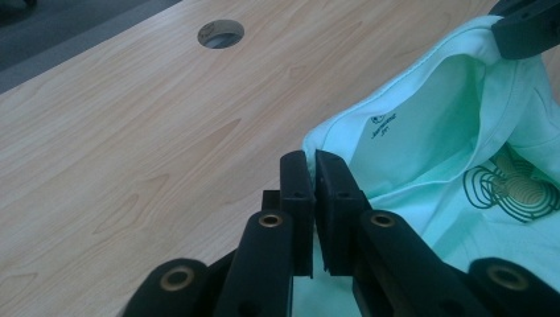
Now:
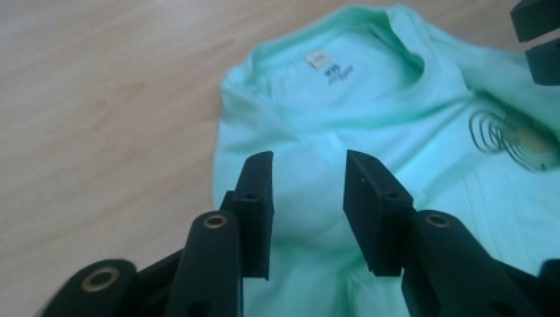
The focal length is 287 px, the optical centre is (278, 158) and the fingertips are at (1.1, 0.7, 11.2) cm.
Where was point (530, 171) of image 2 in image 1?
[521, 221]
